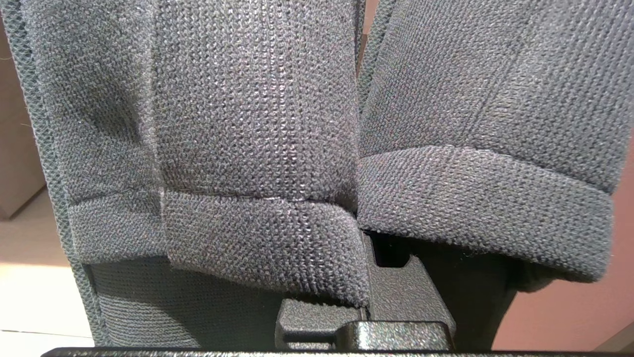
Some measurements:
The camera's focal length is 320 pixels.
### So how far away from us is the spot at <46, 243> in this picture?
about 33.3in

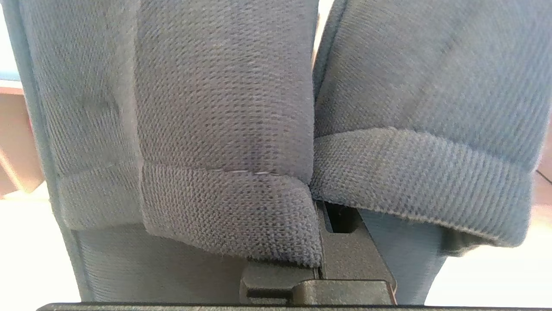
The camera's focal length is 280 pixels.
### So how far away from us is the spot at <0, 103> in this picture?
about 27.3in

